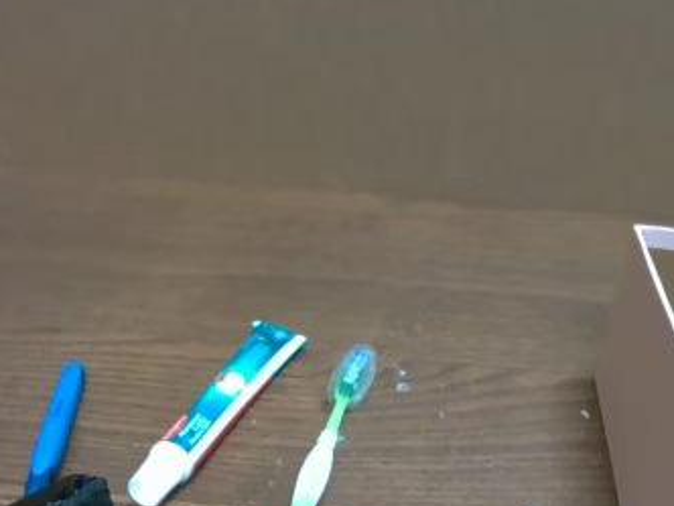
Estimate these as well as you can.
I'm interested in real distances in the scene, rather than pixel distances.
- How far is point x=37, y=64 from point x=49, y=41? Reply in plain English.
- The distance of point x=37, y=64 from point x=49, y=41 is about 0.026 m.
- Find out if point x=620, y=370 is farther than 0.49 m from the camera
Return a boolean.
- False
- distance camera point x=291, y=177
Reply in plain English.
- Point x=291, y=177 sits 0.635 m from the camera.
